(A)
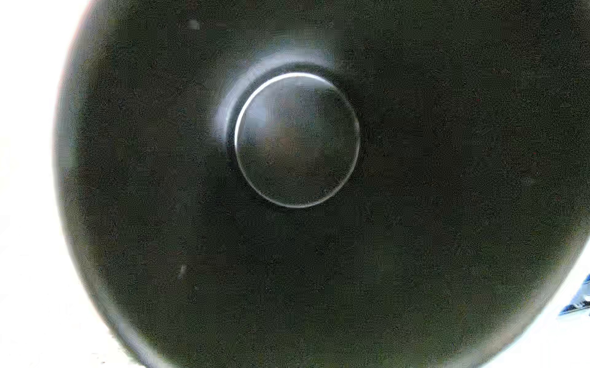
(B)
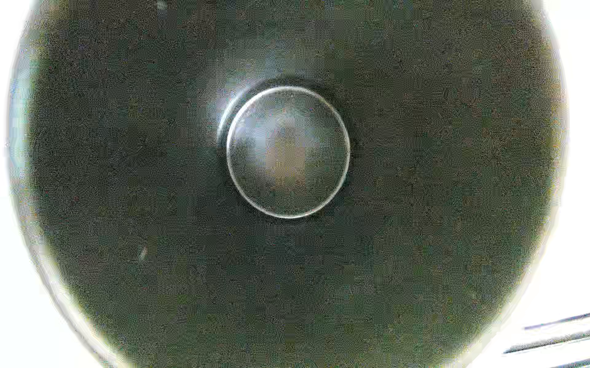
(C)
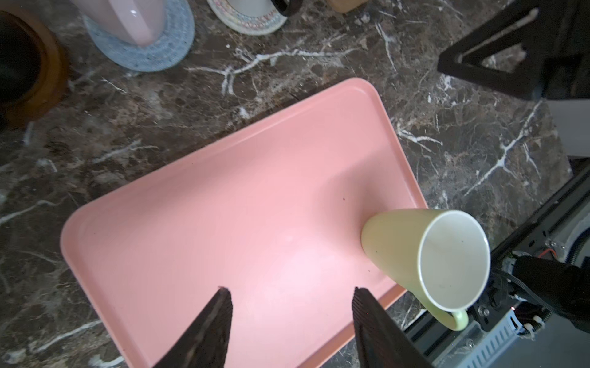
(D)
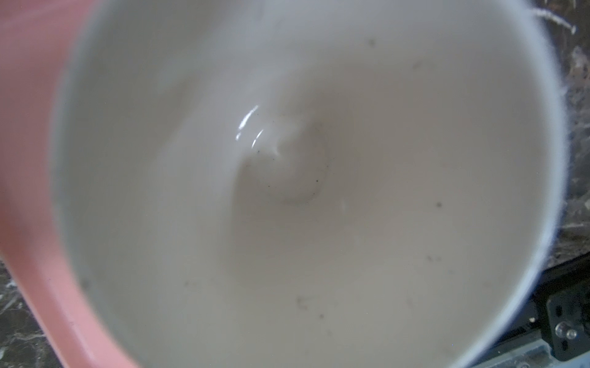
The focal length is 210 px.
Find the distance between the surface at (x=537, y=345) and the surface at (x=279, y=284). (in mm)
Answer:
~285 millimeters
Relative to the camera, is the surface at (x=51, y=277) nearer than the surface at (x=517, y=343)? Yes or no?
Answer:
yes
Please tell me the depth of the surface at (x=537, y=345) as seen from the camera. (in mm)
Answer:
~198 millimeters
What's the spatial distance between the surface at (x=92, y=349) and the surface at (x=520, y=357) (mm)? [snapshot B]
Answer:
~276 millimeters
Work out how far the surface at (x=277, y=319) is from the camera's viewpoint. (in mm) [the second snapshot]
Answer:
~73 millimeters
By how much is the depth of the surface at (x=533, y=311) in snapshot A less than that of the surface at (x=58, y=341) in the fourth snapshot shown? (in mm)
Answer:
108 millimeters
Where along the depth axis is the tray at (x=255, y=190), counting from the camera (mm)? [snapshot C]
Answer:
~244 millimeters
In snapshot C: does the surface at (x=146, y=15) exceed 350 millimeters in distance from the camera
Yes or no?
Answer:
no
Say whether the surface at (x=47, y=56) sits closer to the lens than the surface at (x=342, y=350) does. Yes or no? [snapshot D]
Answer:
no
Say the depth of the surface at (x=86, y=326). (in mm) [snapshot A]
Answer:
~158 millimeters
